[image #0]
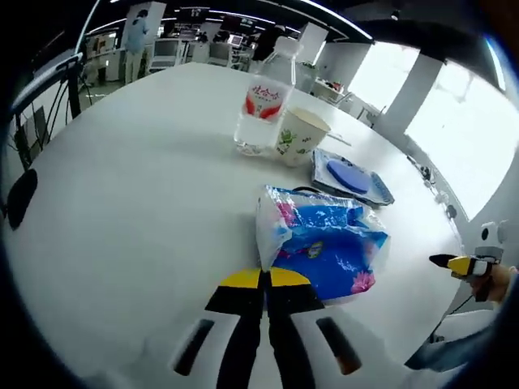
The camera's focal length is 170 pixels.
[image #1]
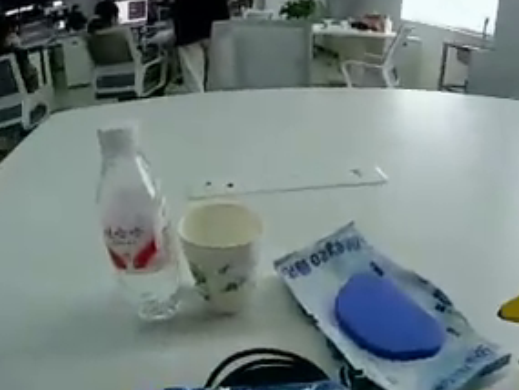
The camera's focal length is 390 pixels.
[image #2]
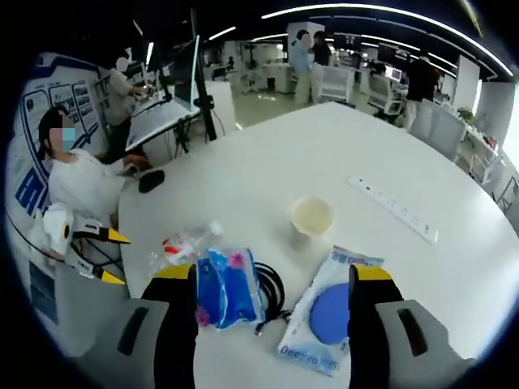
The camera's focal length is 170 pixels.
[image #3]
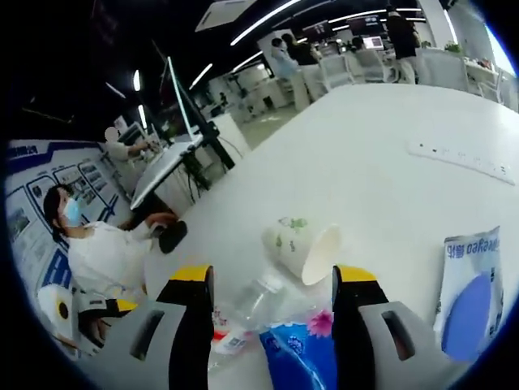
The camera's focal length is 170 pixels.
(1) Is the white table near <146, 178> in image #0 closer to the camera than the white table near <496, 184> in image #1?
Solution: Yes
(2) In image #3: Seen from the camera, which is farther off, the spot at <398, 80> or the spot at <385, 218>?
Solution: The spot at <398, 80>
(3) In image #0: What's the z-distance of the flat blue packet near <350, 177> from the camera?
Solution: 30.6 centimetres
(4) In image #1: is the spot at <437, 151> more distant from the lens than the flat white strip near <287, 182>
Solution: Yes
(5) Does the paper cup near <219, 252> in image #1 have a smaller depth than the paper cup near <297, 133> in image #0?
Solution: No
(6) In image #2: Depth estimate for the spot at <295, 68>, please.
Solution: 280.4 centimetres
